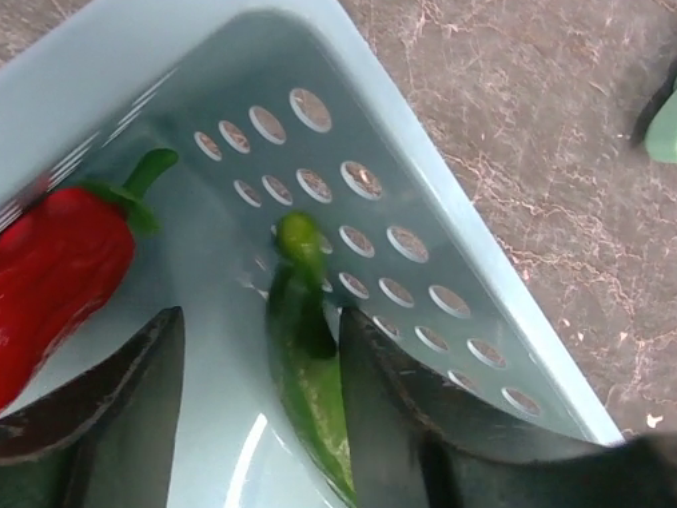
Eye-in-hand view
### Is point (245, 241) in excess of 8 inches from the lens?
No

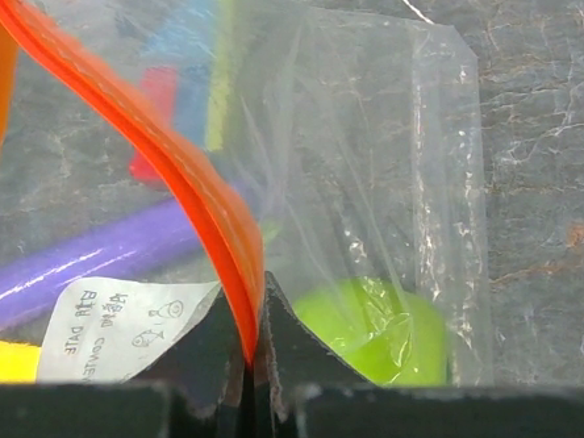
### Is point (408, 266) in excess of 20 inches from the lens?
No

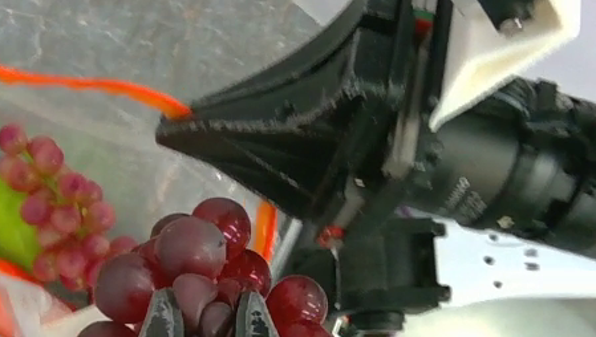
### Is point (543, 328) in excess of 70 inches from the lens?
No

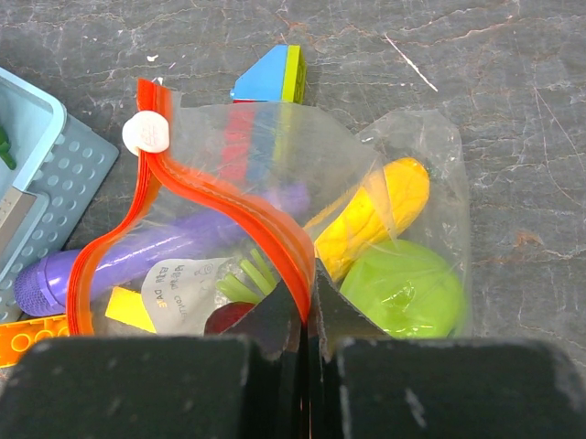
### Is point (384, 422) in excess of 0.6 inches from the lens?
Yes

